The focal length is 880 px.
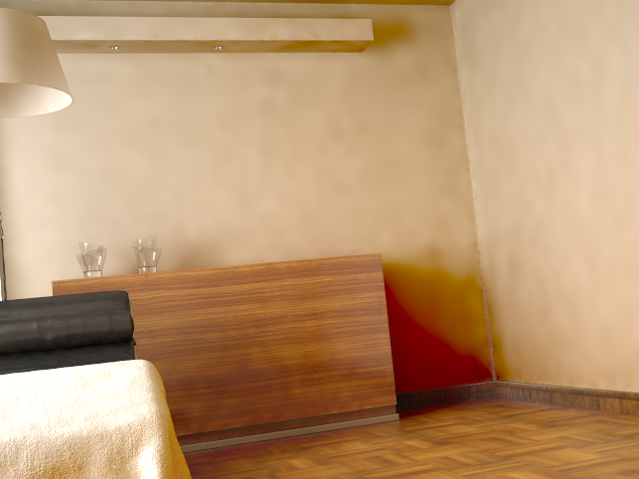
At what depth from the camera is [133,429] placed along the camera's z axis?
2.35 m

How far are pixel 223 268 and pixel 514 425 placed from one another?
65.0 inches

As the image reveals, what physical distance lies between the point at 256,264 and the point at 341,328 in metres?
0.56

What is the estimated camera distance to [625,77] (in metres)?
3.77

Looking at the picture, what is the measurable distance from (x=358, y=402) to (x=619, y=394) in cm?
136

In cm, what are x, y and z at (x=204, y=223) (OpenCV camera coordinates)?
(-64, -9, 500)

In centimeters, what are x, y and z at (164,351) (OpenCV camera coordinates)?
(-76, 55, 443)

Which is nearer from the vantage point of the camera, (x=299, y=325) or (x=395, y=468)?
(x=395, y=468)

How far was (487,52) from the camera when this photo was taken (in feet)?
16.6

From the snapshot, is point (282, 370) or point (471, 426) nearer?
point (471, 426)

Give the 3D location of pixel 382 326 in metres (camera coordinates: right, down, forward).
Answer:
(0.34, 0.47, 4.71)

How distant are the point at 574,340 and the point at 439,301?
1.09 meters

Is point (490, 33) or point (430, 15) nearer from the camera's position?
point (490, 33)

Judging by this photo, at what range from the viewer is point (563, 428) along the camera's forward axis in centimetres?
372

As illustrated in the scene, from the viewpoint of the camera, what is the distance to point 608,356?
4077mm

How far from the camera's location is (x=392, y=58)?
5.39 meters

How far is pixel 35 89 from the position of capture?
10.6ft

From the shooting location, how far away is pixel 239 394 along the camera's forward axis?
14.8 feet

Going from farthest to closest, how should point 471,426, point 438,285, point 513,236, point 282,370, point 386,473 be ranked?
point 438,285 > point 513,236 > point 282,370 > point 471,426 > point 386,473

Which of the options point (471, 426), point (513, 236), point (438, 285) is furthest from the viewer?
point (438, 285)

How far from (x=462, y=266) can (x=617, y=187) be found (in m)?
1.58

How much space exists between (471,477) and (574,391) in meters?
1.67

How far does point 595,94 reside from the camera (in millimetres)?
4008
